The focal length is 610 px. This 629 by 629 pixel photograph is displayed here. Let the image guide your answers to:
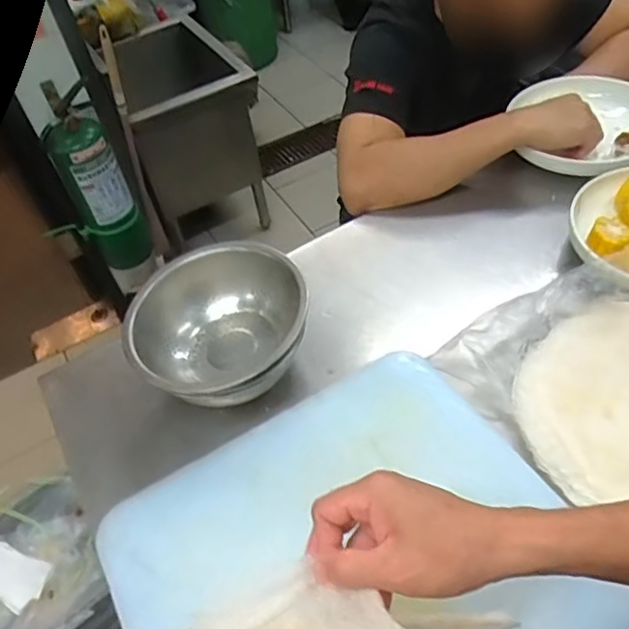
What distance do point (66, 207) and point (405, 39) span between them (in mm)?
1060

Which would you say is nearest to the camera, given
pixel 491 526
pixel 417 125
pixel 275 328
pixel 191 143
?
pixel 491 526

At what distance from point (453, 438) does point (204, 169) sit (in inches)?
59.09

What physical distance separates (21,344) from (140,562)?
2.02 metres

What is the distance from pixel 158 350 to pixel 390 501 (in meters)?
0.39

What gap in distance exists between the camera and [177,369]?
26.99 inches

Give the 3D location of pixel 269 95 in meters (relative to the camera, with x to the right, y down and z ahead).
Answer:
(-0.196, -0.954, 2.676)

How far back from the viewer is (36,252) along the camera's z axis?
225.2 centimetres

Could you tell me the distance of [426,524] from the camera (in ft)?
1.20

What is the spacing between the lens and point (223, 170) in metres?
1.95

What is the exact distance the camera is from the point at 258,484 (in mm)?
622

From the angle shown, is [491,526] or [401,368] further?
[401,368]

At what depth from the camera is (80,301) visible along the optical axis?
7.768 ft

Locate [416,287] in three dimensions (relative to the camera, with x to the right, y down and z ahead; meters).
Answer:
(0.135, -0.035, 0.814)

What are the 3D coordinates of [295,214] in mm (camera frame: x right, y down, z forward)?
(-68, -359, 2204)

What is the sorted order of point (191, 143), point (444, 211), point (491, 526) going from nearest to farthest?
point (491, 526)
point (444, 211)
point (191, 143)

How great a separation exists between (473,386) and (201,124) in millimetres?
1394

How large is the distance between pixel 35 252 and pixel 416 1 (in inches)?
69.43

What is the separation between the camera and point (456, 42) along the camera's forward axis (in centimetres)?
95.4

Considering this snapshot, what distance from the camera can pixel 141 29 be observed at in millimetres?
2003

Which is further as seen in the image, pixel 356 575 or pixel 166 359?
pixel 166 359

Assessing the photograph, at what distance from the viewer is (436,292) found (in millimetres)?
814

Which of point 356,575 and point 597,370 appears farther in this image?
point 597,370
